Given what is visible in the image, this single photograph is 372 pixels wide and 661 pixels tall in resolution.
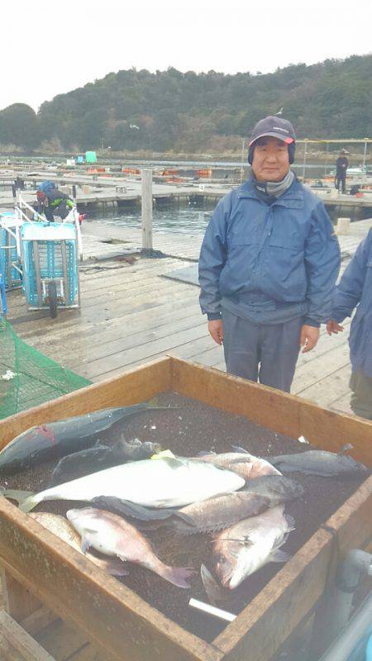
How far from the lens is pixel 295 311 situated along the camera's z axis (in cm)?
265

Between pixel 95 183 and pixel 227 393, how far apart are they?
2729 centimetres

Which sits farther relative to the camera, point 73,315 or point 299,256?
point 73,315

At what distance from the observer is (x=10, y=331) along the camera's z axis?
4.63 meters

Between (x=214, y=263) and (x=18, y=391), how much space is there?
1.75 meters

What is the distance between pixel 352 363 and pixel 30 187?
26.1 meters

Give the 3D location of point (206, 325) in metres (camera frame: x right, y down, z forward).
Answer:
(0.23, -0.05, 5.43)

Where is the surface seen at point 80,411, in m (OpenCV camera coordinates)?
(-0.47, 0.36, 2.15)

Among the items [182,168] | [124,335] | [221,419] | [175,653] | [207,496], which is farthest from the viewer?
[182,168]

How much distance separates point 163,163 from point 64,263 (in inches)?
2257

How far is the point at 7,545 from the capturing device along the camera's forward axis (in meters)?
1.47

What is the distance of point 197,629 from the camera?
1.20 m

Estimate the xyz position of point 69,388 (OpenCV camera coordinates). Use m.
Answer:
(-0.84, 0.42, 3.47)

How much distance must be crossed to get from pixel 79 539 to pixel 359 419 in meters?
1.13

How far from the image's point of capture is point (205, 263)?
2.72 metres

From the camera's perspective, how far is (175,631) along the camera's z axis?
104 cm

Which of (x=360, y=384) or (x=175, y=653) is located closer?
(x=175, y=653)

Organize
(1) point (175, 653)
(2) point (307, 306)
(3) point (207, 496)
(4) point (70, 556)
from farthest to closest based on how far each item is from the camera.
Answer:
(2) point (307, 306)
(3) point (207, 496)
(4) point (70, 556)
(1) point (175, 653)

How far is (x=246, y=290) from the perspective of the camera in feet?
8.57

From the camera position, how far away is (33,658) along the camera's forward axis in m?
1.55

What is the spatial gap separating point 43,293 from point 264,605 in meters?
5.07

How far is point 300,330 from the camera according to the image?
2734 millimetres

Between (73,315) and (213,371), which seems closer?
(213,371)
